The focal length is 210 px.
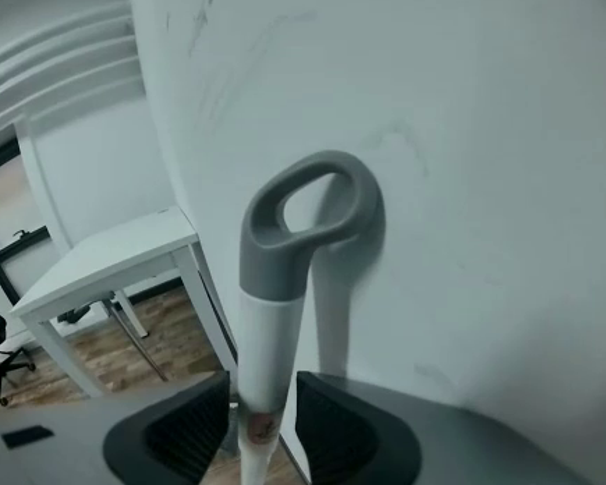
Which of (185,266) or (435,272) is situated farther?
(185,266)

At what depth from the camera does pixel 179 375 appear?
857 millimetres

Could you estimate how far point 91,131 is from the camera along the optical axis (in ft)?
3.227

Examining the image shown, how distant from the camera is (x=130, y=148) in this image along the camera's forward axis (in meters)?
1.189

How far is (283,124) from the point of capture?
0.071m

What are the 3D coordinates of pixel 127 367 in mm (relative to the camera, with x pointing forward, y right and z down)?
(868, -1049, 754)

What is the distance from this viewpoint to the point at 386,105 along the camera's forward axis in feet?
0.133

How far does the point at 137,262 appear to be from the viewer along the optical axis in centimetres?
42.5

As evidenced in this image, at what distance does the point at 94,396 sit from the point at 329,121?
0.959m

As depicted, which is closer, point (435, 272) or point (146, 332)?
point (435, 272)

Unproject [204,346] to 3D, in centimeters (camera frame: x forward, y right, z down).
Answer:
(105.4, -56.8, 61.1)

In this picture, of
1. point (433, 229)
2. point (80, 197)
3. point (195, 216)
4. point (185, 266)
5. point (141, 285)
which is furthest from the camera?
point (141, 285)

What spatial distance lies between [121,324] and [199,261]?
286 mm

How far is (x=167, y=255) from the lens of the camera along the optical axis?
18.74 inches

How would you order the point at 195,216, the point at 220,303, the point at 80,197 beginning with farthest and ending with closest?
the point at 80,197 > the point at 220,303 > the point at 195,216

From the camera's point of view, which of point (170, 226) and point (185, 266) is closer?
point (185, 266)

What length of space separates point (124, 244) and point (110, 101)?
1.410 metres

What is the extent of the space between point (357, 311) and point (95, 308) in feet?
7.169

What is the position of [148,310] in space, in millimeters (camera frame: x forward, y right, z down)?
(1377, -1256, 541)

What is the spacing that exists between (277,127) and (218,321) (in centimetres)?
68.2

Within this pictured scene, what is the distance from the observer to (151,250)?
1.452 feet

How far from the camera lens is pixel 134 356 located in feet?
3.120

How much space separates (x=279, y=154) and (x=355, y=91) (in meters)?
0.040
